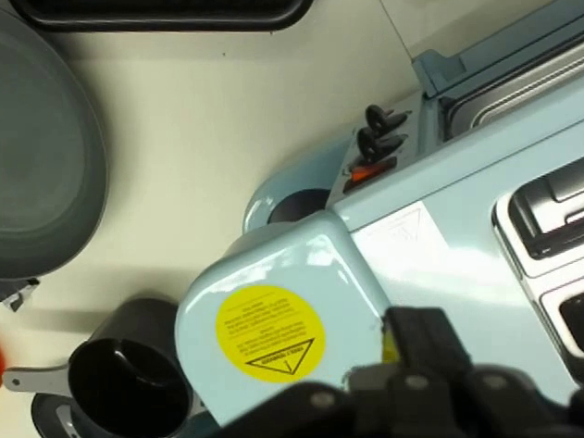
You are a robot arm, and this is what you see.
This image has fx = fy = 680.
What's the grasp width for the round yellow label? 6.3 cm
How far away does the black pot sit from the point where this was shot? 67.2 cm
